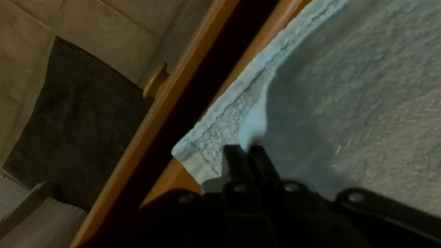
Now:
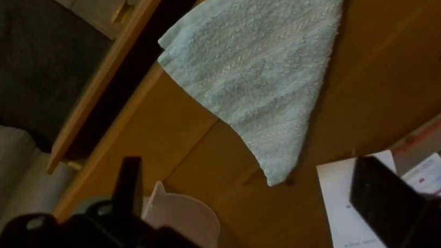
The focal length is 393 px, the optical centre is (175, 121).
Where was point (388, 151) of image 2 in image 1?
out of view
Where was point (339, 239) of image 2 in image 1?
out of view
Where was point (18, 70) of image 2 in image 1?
[82, 145]
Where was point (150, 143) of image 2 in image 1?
out of view
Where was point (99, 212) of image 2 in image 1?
on the gripper
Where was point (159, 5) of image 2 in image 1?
[197, 69]
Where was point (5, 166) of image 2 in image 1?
out of view
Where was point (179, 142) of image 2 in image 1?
out of view
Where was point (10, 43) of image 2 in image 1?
[77, 117]
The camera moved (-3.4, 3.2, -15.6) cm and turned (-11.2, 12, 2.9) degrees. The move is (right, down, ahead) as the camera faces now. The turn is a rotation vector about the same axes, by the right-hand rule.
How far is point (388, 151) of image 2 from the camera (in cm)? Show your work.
Same point in image 1: out of view, so can't triangulate
Depth ≈ 43.0 cm
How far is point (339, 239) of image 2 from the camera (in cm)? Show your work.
Same point in image 1: out of view, so can't triangulate
Depth ≈ 42.5 cm
